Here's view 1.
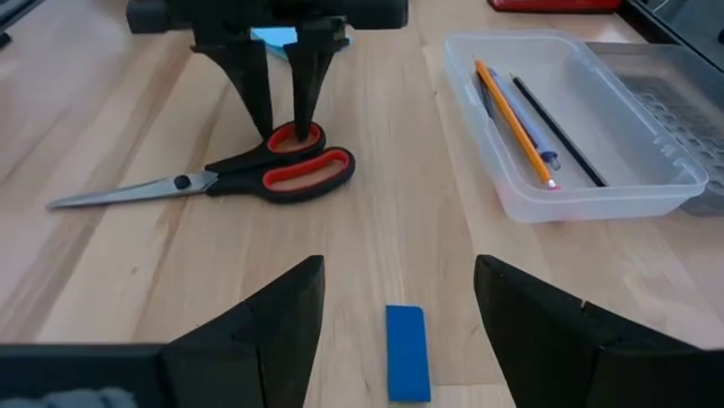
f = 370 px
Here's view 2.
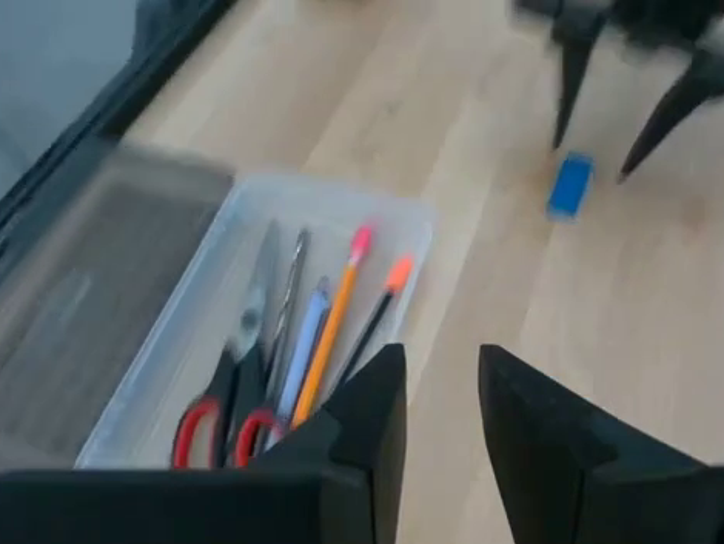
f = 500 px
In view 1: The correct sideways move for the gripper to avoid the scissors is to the right.
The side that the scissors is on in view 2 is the left.
